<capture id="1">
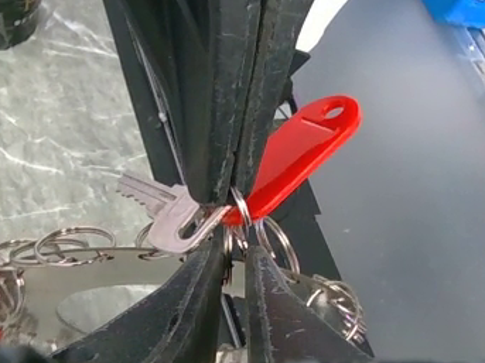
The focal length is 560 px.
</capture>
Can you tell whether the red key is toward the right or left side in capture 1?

Right

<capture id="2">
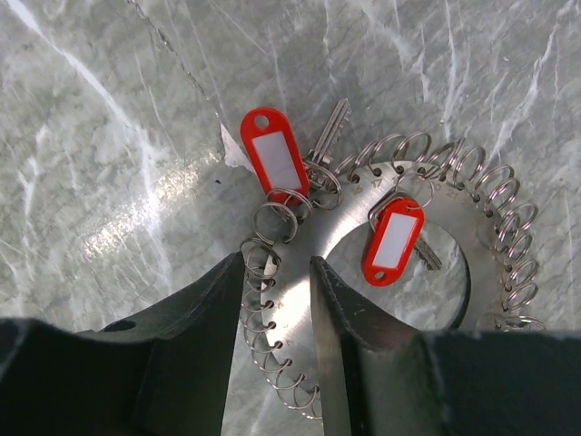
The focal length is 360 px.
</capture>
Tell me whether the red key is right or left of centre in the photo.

Right

